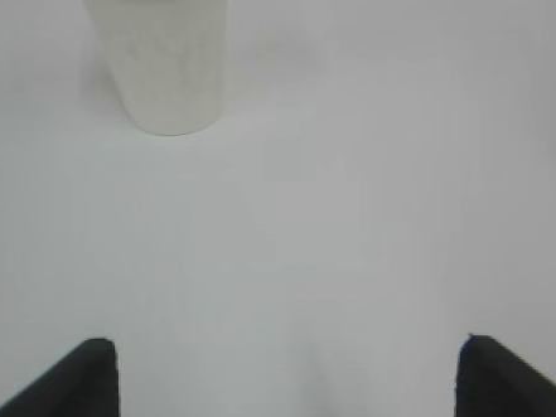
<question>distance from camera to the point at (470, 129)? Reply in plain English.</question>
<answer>The camera is separated from the point at (470, 129) by 13.0 inches.</answer>
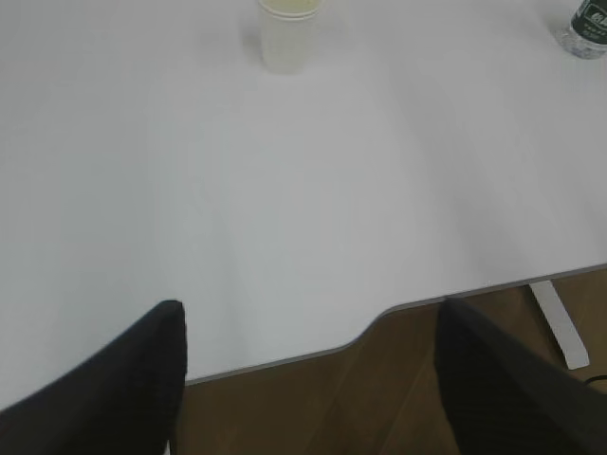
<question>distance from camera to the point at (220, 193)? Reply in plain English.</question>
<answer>The camera is separated from the point at (220, 193) by 17.6 inches.</answer>
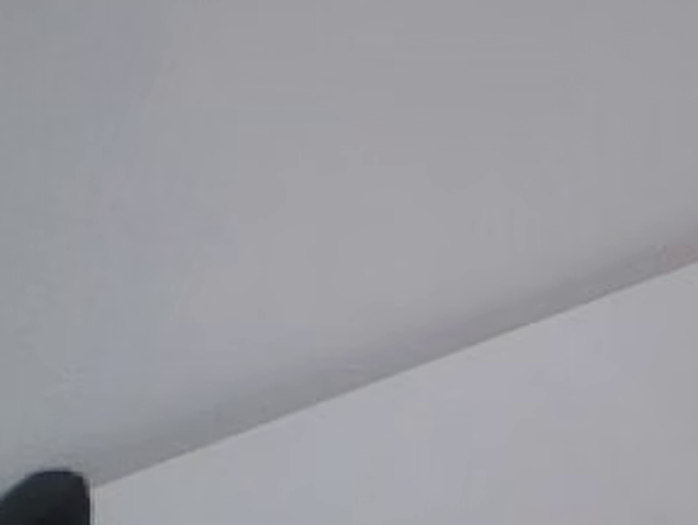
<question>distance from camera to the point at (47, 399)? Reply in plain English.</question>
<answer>The camera is separated from the point at (47, 399) by 18.3 inches.</answer>
